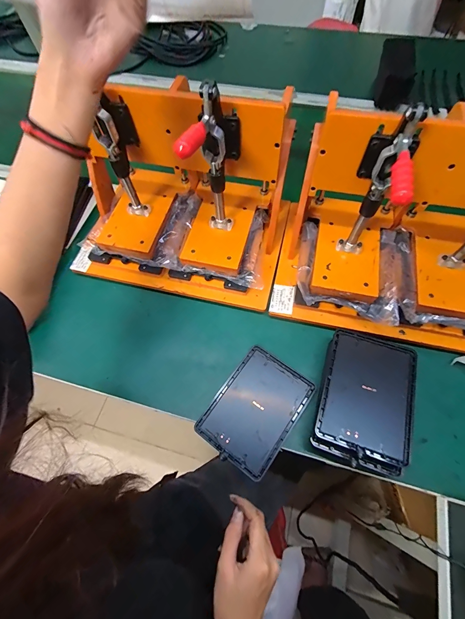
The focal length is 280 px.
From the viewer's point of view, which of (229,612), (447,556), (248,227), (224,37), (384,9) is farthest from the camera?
(384,9)

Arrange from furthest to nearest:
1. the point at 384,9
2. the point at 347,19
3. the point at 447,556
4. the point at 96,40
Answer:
1. the point at 347,19
2. the point at 384,9
3. the point at 447,556
4. the point at 96,40

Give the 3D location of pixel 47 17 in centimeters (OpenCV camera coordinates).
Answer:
(-14.1, -22.2, 21.6)

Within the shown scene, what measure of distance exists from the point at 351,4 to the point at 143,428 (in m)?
2.567

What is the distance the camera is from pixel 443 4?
1.420m

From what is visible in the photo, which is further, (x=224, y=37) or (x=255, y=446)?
(x=224, y=37)

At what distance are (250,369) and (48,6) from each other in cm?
44.0

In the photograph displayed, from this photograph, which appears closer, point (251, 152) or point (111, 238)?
point (251, 152)

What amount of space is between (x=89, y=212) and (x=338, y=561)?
3.780 ft

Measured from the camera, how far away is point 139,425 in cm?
112.3

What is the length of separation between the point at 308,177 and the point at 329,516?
41.57 inches

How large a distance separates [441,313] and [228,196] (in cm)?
40.5

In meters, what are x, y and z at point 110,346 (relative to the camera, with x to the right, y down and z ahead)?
(-0.249, 0.075, 0.581)

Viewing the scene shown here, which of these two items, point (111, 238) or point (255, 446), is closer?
point (255, 446)

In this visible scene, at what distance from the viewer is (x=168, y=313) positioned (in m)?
0.534

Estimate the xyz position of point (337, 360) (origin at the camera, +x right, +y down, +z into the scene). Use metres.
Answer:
(0.156, 0.076, 0.422)

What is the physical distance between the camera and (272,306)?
0.492 m

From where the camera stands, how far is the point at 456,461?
0.402 metres

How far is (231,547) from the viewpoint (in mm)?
317

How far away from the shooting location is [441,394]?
1.413 ft

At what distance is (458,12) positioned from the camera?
1.392 m

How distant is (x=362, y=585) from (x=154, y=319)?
110.9 centimetres

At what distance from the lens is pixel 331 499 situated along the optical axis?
3.243 ft
